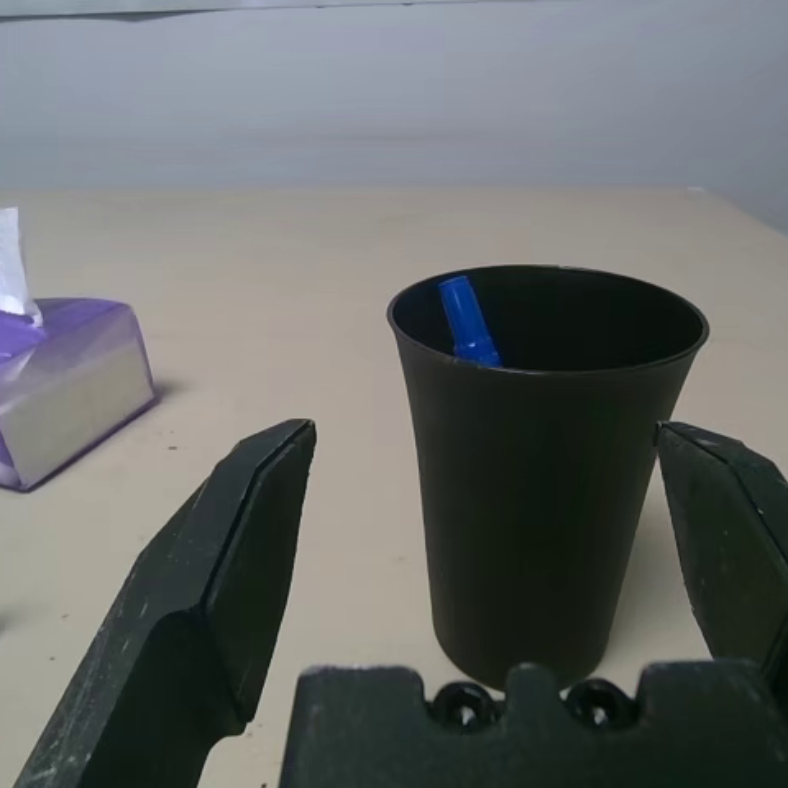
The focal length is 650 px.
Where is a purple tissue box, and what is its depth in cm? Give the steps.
Location: (7, 398)
Opposite edges: (27, 319), (27, 488)
Size in pixels = 488 - 319 = 169 px
Real size: about 8.1 cm
Distance from the camera = focal length * real size / size in pixels = 650 * 8.1 / 169 = 31.2 cm
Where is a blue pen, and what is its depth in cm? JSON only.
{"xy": [475, 343], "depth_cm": 19.1}
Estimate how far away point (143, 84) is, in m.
1.16
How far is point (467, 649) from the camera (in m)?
0.21
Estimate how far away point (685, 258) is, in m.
0.69
